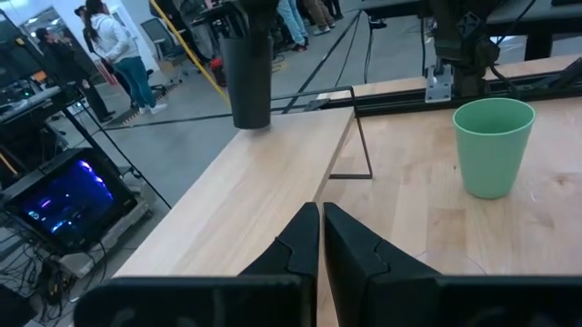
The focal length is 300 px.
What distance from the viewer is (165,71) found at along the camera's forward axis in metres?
5.33

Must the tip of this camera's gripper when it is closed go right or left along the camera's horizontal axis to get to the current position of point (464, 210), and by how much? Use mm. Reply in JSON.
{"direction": "right", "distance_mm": 232}

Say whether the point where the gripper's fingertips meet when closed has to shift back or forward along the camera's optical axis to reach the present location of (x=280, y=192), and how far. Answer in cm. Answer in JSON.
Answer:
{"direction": "forward", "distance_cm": 23.3}

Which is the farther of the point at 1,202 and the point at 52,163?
the point at 52,163

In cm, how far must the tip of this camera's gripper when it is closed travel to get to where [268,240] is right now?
19.2

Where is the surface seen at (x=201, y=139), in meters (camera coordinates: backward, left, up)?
(-2.988, 0.932, 0.275)

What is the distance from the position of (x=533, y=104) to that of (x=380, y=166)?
0.31m

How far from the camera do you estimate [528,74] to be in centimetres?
61.0

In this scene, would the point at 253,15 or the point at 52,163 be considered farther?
the point at 52,163

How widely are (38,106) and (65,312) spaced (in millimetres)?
1475

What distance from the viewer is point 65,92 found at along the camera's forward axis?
226.5cm

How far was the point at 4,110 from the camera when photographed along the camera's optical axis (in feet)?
6.53

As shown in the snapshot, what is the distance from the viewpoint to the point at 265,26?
1.244 feet

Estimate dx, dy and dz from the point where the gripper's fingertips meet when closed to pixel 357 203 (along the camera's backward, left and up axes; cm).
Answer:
(-38.3, -9.8, -4.2)

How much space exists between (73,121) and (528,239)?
309.2 cm

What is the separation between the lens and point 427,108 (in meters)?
0.63

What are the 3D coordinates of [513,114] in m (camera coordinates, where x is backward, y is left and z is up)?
(-0.375, -0.284, 0.067)

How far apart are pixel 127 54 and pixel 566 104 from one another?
448.2 cm

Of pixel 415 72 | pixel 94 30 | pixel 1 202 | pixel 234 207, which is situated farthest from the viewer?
pixel 94 30

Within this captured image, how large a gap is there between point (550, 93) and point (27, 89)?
9.520 feet

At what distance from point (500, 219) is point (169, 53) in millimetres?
5947

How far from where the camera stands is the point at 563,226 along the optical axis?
1.151 ft

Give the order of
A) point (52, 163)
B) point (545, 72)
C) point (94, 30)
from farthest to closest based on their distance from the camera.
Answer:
point (94, 30) > point (52, 163) > point (545, 72)

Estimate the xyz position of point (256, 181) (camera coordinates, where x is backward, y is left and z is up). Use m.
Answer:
(-0.377, 0.046, -0.019)

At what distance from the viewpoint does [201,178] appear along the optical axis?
16.71 inches

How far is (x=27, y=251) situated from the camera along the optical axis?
190.5 centimetres
